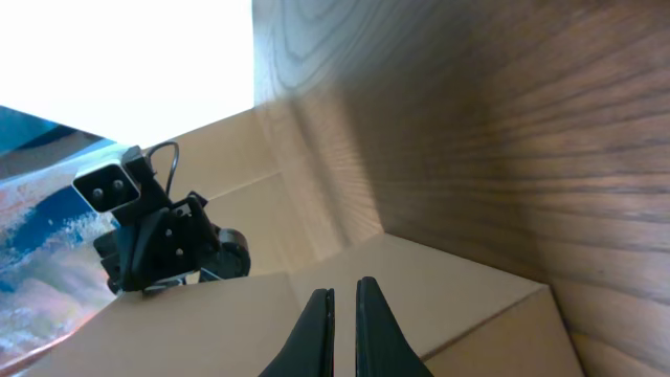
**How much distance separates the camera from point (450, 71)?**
approximately 14.3cm

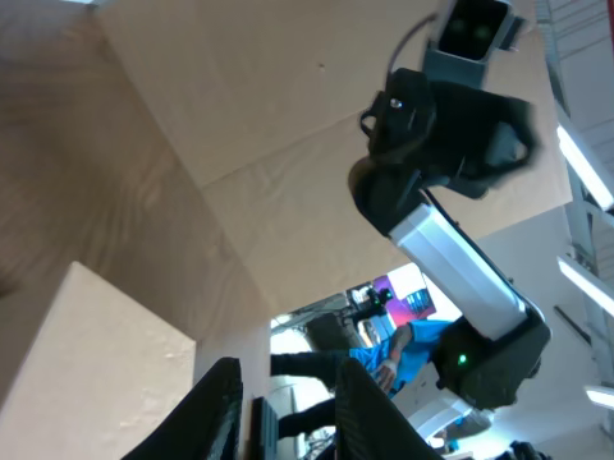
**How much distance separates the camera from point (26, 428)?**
approximately 21.7cm

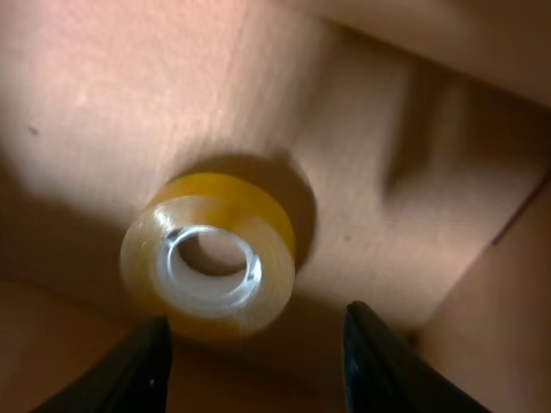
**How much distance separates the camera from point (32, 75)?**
approximately 10.7cm

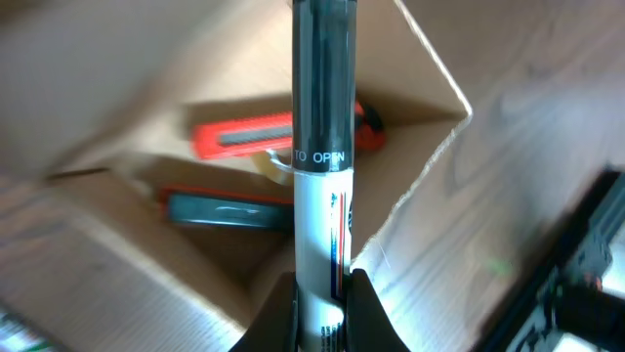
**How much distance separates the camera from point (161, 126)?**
approximately 22.7cm

